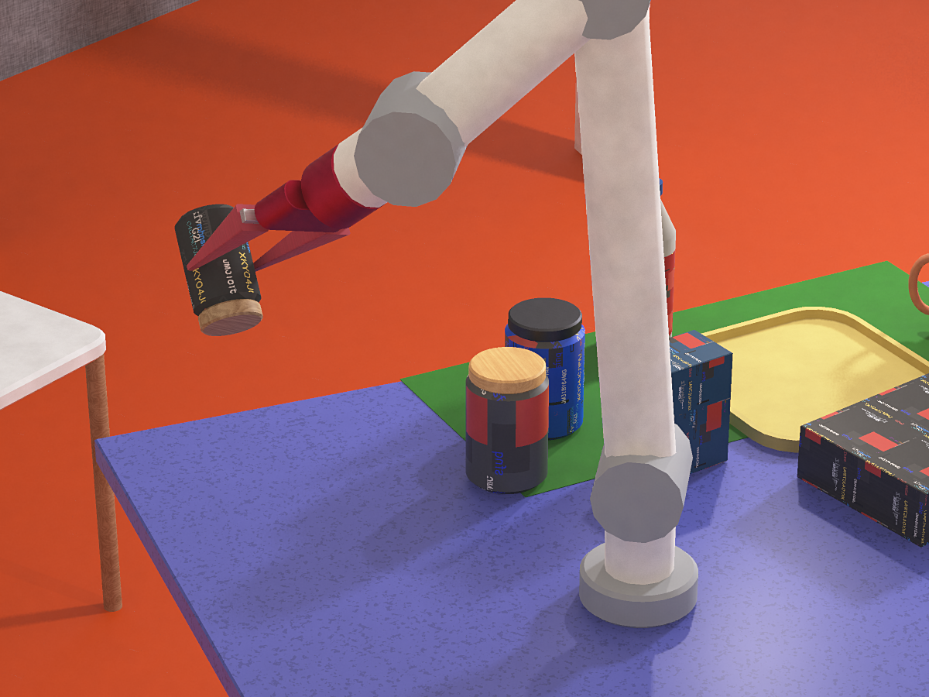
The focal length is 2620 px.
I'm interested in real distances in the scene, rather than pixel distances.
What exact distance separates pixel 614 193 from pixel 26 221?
315.2cm

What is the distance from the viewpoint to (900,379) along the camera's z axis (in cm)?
281.8

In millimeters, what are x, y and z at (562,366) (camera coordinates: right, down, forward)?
(100, 19, 2665)

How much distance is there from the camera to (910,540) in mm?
2528

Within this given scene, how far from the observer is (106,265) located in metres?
5.03

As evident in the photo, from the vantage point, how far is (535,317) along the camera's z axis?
2671 millimetres

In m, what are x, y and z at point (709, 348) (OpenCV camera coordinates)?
(0.245, 0.000, 2.617)

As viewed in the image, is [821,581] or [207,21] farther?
[207,21]

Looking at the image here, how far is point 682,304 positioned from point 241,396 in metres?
0.87

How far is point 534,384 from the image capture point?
256.2 cm

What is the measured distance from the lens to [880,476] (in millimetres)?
2537

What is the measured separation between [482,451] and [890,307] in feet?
2.06

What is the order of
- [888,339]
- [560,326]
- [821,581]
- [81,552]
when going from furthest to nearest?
[81,552], [888,339], [560,326], [821,581]

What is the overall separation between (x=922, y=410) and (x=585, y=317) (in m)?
2.20

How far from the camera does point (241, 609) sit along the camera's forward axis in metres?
2.43

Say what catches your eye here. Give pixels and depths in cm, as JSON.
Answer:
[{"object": "jar", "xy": [220, 278], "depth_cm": 232.4}]

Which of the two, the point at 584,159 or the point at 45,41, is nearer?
the point at 584,159

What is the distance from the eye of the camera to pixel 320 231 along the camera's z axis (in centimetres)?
228.2
